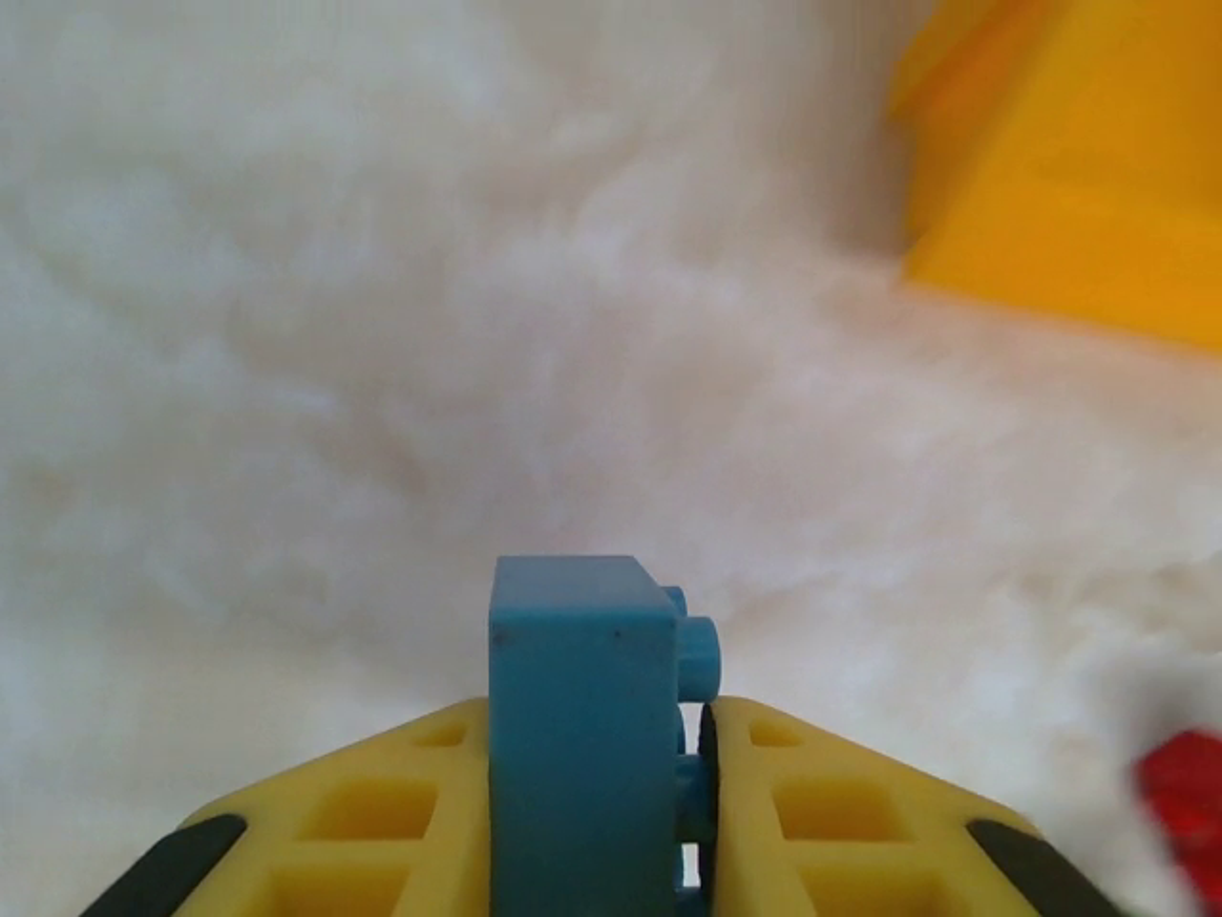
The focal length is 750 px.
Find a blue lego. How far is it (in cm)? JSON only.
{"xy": [596, 650], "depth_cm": 7.0}
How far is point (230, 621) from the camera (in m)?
0.15
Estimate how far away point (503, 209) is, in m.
0.17
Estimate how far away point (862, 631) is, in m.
0.17
